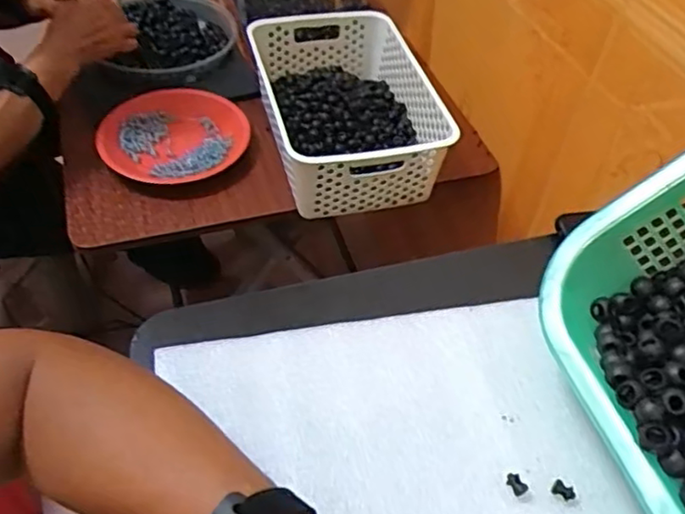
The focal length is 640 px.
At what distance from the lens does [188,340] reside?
0.423 metres

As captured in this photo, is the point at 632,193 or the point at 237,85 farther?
the point at 237,85

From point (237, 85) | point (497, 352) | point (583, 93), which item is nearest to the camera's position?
point (497, 352)

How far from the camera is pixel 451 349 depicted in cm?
42.8

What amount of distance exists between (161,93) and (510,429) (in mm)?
741

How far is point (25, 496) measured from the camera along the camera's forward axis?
3.471 feet

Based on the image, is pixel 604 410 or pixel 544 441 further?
pixel 544 441

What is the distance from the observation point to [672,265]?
0.410m

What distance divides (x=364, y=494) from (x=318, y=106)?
58.5 centimetres

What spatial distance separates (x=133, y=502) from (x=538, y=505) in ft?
0.716

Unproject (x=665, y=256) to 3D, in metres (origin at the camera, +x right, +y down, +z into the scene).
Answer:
(0.204, 0.000, 0.407)

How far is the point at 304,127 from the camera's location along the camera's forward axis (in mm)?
831

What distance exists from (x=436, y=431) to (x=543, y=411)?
7.1cm

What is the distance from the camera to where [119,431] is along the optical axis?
1.064 feet

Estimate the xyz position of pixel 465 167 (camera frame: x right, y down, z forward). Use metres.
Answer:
(0.170, -0.124, 0.894)

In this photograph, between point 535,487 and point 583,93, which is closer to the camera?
point 535,487

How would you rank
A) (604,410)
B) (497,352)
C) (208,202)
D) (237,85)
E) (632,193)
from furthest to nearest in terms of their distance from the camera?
(237,85) → (208,202) → (497,352) → (632,193) → (604,410)

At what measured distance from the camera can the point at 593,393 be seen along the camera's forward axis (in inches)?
13.72

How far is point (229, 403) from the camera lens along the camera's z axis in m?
0.391

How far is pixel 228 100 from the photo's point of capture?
93.6 cm

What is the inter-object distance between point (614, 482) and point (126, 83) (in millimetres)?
843

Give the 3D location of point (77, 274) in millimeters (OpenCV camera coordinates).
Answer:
(-441, 29, 1069)

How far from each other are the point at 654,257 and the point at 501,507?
0.183 metres
